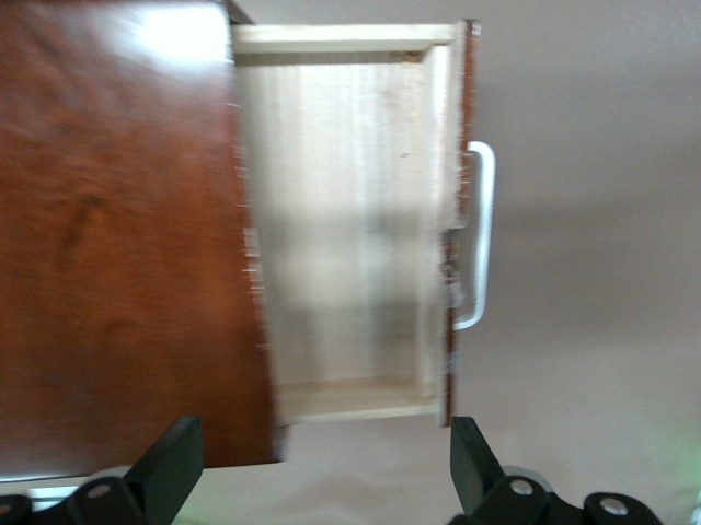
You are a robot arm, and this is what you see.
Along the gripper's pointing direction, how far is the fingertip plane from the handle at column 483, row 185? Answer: About 0.335 meters.
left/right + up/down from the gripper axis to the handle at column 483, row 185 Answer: You'd move 0.158 meters right and 0.128 meters up.
